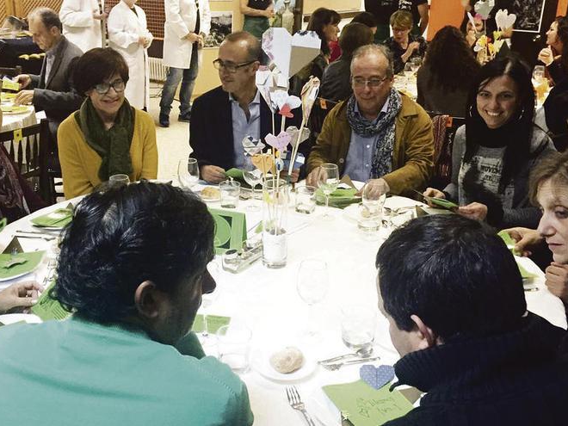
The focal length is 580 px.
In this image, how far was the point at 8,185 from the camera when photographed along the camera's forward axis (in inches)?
104

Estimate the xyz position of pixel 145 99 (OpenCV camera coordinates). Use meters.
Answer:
(-1.73, -1.42, 7.24)

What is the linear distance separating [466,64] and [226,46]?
2.25 meters

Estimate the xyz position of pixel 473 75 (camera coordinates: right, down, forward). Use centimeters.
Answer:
(147, -107, 461)

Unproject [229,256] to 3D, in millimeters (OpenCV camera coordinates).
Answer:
(-190, 149, 2019)

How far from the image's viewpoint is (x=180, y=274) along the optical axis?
3.44 ft

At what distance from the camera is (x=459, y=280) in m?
1.05

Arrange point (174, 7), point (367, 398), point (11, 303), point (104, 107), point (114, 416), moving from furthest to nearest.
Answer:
point (174, 7), point (104, 107), point (11, 303), point (367, 398), point (114, 416)

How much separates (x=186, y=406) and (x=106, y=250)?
0.31 meters

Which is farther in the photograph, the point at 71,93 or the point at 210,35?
the point at 210,35

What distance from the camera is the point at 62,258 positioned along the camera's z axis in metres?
1.08

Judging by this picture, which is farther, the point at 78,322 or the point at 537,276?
the point at 537,276

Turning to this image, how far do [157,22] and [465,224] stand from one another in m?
8.62

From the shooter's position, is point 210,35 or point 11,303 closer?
point 11,303

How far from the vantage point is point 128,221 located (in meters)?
1.02

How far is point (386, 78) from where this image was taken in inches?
123

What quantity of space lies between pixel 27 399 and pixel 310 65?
4.95 m

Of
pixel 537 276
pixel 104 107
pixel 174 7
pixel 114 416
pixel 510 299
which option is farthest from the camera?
pixel 174 7

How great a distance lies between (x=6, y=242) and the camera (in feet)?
7.01

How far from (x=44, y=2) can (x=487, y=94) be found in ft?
25.9

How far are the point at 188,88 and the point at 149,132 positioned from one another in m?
4.56

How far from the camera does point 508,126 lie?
2901 mm

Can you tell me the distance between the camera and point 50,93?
426cm
